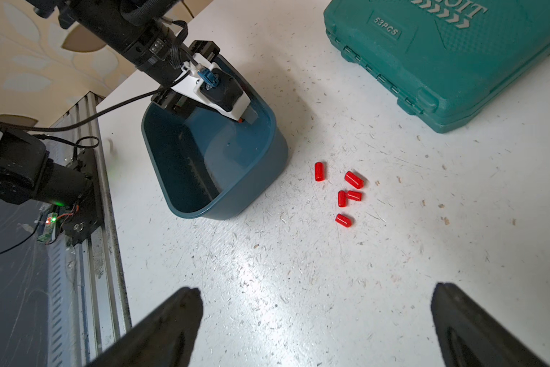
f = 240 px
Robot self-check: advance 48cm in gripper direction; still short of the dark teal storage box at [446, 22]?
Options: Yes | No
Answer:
No
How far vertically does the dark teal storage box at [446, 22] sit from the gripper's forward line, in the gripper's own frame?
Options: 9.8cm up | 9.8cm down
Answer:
9.8cm up
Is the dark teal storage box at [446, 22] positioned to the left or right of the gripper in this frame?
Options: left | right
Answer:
right
